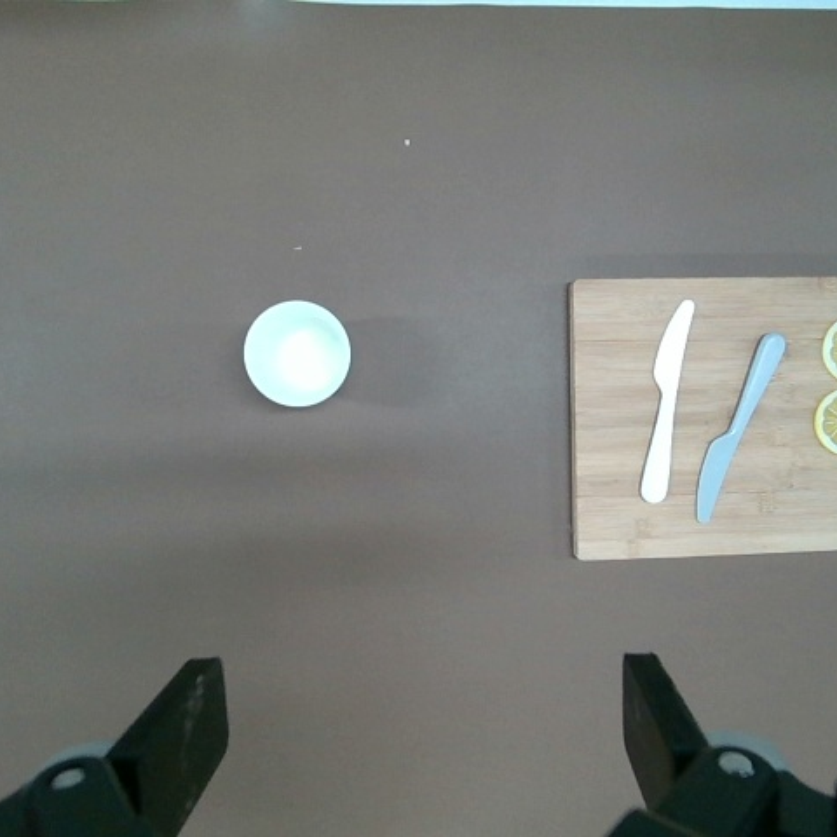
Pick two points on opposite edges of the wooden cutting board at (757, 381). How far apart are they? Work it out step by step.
Real span ~ 23.4 cm
Endpoints: (756, 279), (759, 551)
Span in the image = sqrt((759 - 756)**2 + (551 - 279)**2) = 272 px
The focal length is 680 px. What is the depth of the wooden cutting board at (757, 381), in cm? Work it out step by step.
Depth = focal length * real span / span in the image = 680 * 23.4 / 272 = 58.5 cm
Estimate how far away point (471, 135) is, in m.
0.57
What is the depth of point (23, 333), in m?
0.55
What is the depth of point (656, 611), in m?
0.59
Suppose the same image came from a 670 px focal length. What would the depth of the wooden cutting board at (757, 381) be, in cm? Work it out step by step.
Depth = focal length * real span / span in the image = 670 * 23.4 / 272 = 57.6 cm
